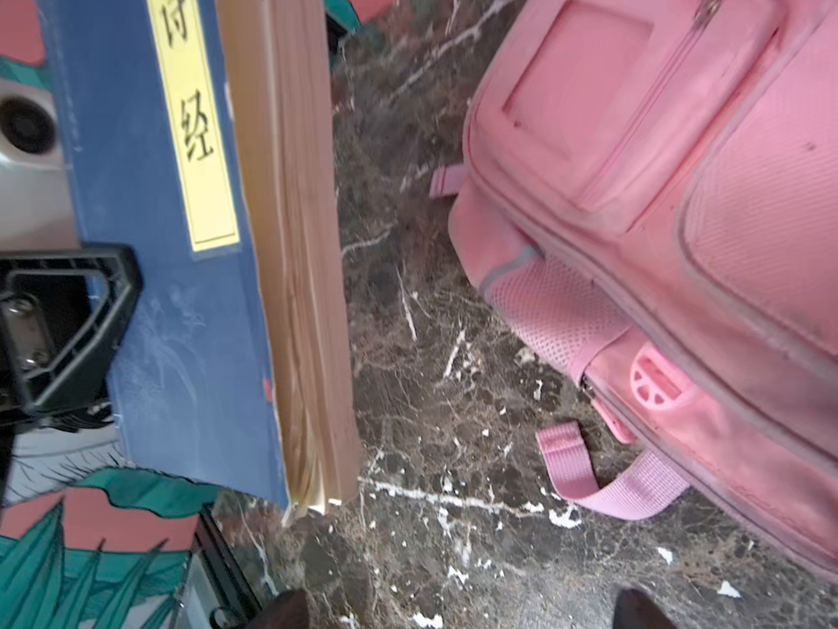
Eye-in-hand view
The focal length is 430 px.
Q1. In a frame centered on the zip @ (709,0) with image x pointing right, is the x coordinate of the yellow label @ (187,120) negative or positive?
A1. Negative.

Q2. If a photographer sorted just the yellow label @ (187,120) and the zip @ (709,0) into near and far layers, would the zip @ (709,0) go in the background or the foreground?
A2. The background.

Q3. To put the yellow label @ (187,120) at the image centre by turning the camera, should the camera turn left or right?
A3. Left.

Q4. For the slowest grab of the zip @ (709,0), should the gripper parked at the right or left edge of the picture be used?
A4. Left.

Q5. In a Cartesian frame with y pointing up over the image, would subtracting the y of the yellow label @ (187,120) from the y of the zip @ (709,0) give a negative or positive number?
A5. Positive.

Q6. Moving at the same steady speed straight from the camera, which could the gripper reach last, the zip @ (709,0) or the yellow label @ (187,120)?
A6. The zip.

